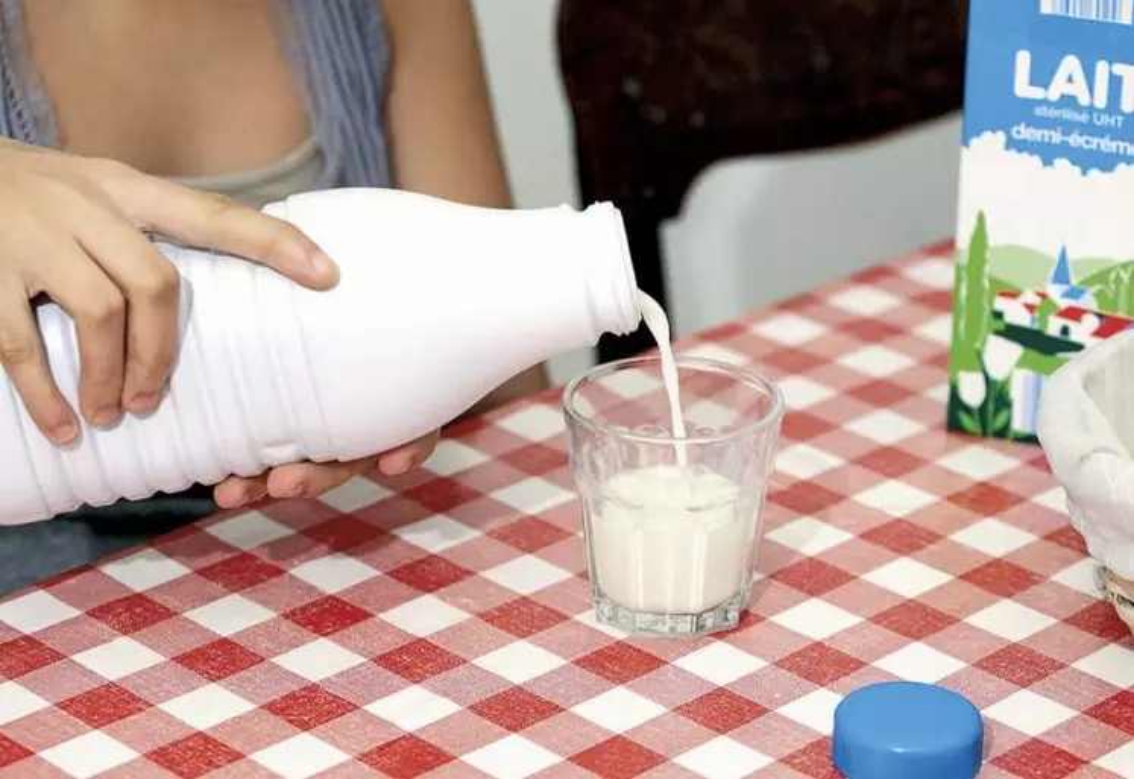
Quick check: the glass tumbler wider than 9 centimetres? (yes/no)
No.

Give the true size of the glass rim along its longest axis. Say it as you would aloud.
Eight centimetres.

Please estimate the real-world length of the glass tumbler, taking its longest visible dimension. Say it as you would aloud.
Nine centimetres.

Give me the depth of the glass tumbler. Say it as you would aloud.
Ninety-nine centimetres.

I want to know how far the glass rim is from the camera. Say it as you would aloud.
One hundred four centimetres.

